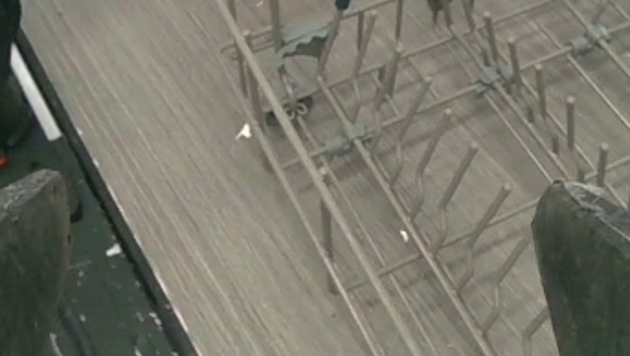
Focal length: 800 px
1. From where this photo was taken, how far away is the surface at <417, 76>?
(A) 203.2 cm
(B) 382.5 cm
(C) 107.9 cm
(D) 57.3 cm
D
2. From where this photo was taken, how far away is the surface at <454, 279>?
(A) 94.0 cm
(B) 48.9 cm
B
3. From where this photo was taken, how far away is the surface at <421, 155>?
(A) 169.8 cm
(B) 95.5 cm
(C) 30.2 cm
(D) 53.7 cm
D
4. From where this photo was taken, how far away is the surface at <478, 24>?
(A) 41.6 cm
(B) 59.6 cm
B
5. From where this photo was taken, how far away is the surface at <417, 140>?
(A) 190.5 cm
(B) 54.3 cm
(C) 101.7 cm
B
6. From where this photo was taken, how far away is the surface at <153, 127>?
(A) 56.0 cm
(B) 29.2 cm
A
